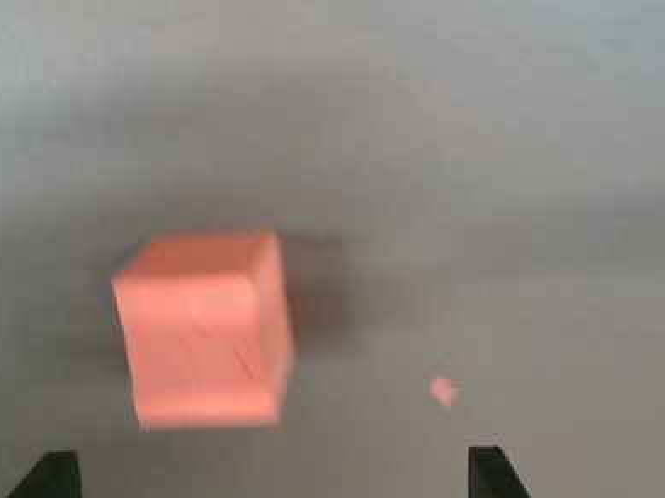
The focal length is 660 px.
Given the gripper's current pointing direction, how far ahead of the fingertips is the orange block at pixel (206, 325), in centimetres? Tell me briefly.
=> Approximately 9.4 cm.
How big is the gap between the gripper tips and the small orange crumb at pixel (443, 391), in centimetres? Tell me briefly.
=> Something like 17.9 cm.
In the wrist camera's image, what's the vertical gap between the orange block at pixel (206, 325) and the gripper's pointing direction, in centimetres? Answer in a sentence.
=> The orange block at pixel (206, 325) is 0.8 cm up.
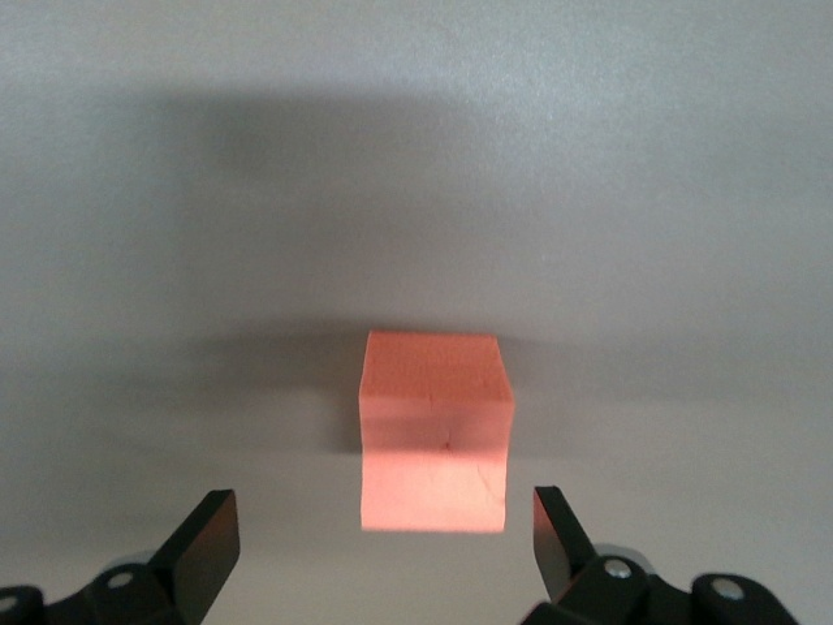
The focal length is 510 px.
Given the gripper's current pointing direction, how far ahead of the fingertips is the orange block at pixel (434, 430), in centimetres? Tell me briefly.
=> Approximately 2.8 cm.
In the wrist camera's image, what's the vertical gap between the orange block at pixel (434, 430) and the gripper's pointing direction, in centimetres? Answer in a sentence.
=> The orange block at pixel (434, 430) is 1.3 cm up.
